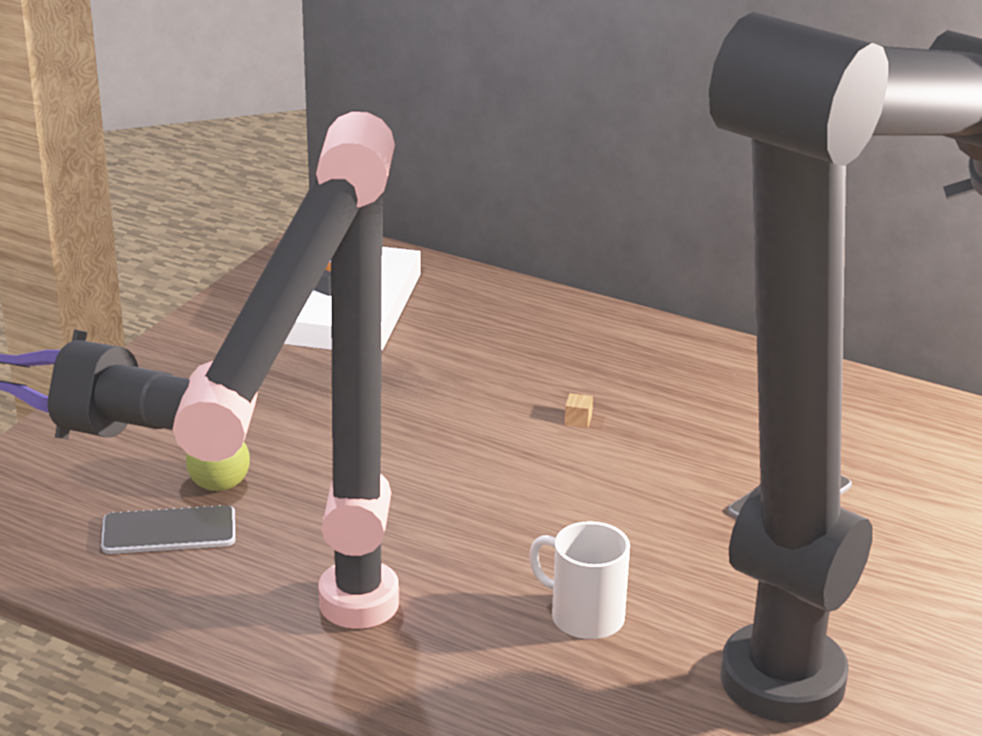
Query: Could you figure out which of the surface at (761, 616) and the surface at (657, 134) is farther away?
Result: surface at (657, 134)
Query: the depth at the block seen at (578, 410)? (Unit: m)
Result: 2.33
Query: Distance of the mug seen at (586, 578) from the lens? (Unit: m)
Result: 1.95
Query: the depth at the phone seen at (168, 529)? (Unit: m)
Result: 2.13
Query: Of the surface at (285, 727) and the surface at (80, 19), which has the smaller depth?
Result: surface at (285, 727)
